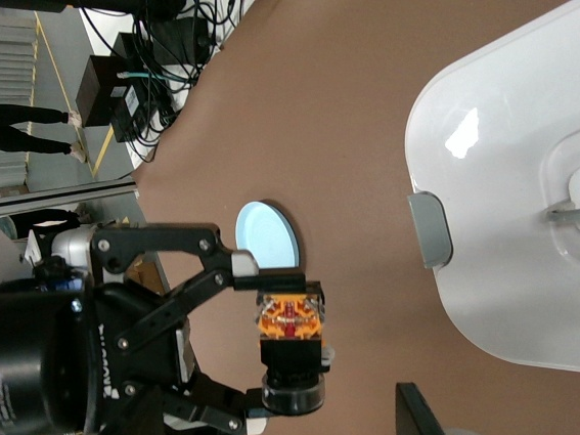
distance, fingertips to the switch near (291, 329)	4.3 centimetres
